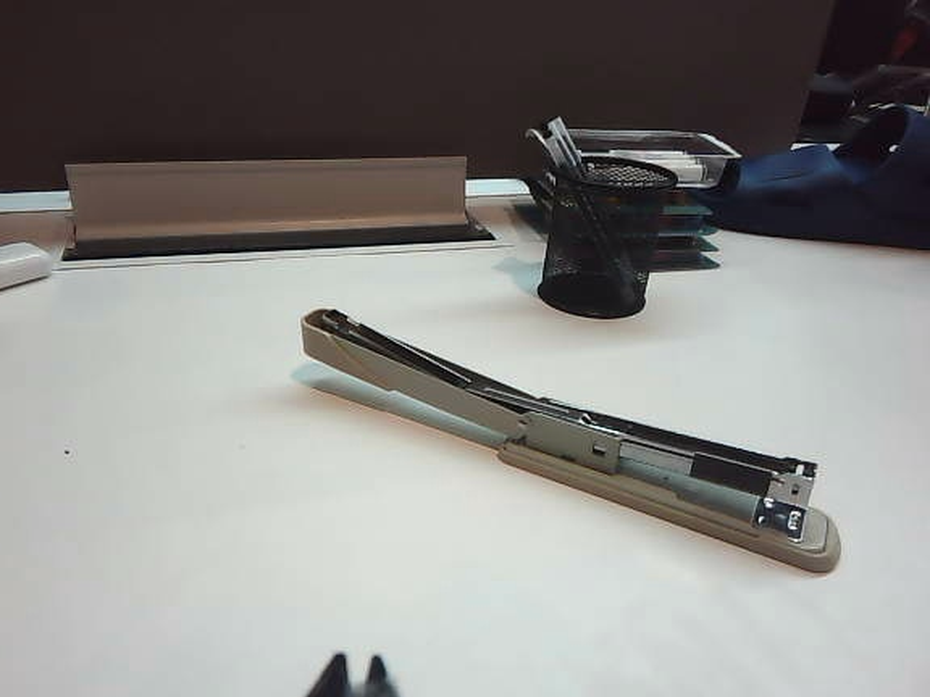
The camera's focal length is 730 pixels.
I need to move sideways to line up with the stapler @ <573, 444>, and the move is 0.080 metres right.
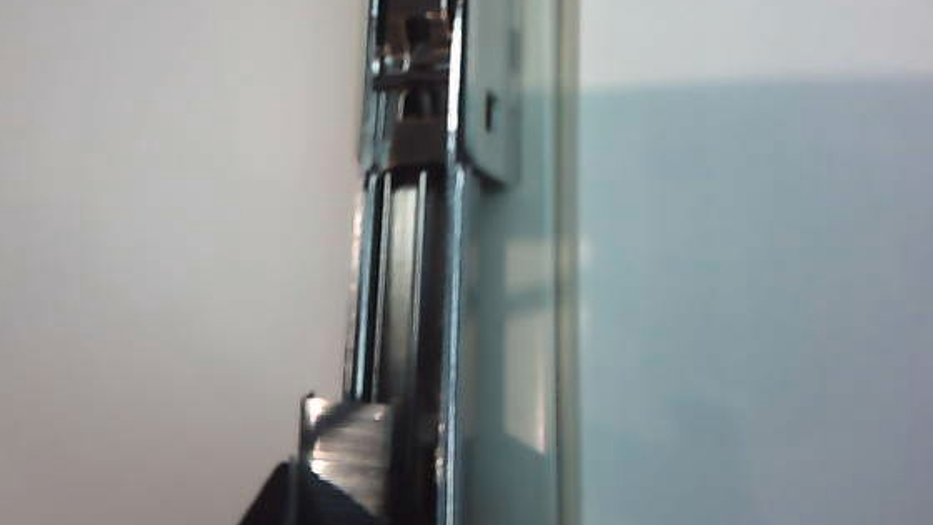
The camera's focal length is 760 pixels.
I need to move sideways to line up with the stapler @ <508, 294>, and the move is 0.025 metres right.
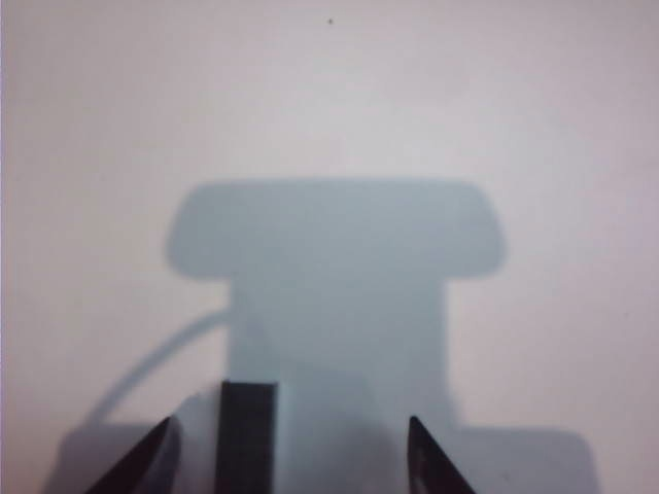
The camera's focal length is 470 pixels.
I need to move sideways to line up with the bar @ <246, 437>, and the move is 0.011 metres left.
